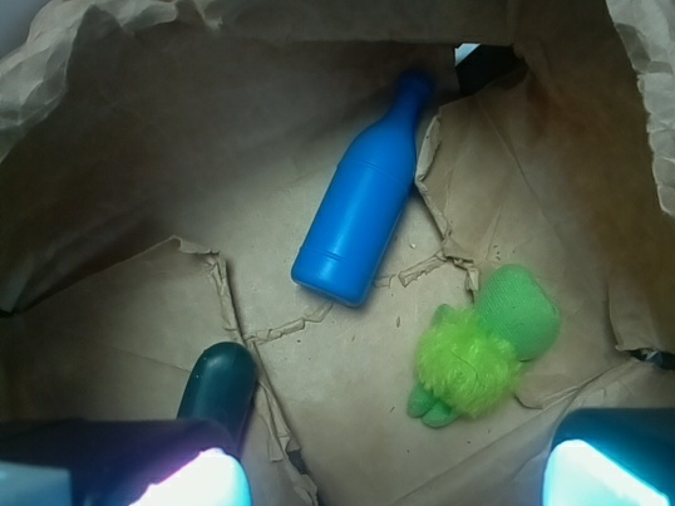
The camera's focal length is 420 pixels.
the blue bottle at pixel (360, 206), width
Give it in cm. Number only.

3.2

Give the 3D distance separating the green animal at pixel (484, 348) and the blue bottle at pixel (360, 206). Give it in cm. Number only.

7.6

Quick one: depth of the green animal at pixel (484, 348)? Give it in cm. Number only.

16.1

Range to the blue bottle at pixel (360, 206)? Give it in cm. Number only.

17.1

